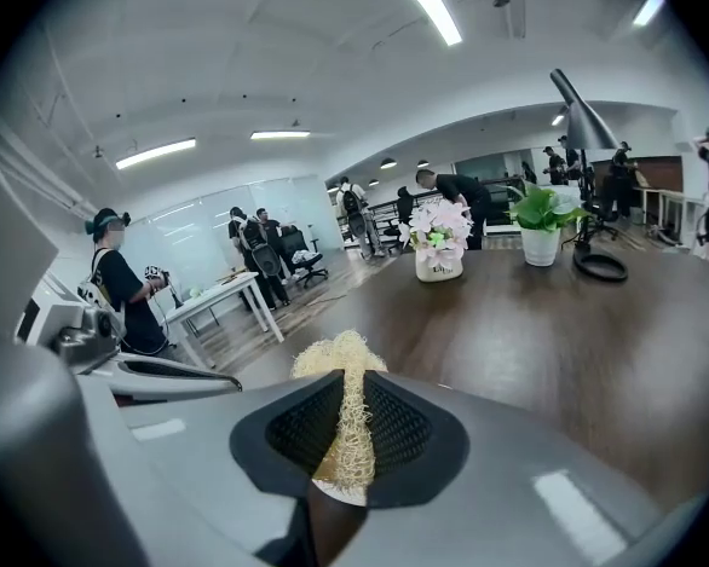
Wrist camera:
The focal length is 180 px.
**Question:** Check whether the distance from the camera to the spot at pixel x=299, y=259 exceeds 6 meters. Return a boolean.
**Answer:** False

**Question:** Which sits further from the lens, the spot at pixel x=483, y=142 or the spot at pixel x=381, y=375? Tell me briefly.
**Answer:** Looks like the spot at pixel x=483, y=142.

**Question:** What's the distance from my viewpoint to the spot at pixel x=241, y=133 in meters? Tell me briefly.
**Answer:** 2.66 meters.

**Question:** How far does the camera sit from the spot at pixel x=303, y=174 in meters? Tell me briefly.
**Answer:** 4.11 meters.

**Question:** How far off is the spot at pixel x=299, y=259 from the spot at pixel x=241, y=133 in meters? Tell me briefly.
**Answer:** Straight line: 2.85 meters.

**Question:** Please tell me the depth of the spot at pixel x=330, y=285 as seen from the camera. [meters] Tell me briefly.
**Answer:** It's 2.84 meters away.

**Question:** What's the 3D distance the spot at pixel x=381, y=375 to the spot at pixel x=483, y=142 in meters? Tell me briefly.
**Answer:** Approximately 4.64 meters.

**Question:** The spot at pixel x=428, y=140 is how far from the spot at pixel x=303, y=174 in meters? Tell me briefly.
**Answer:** About 3.04 meters apart.

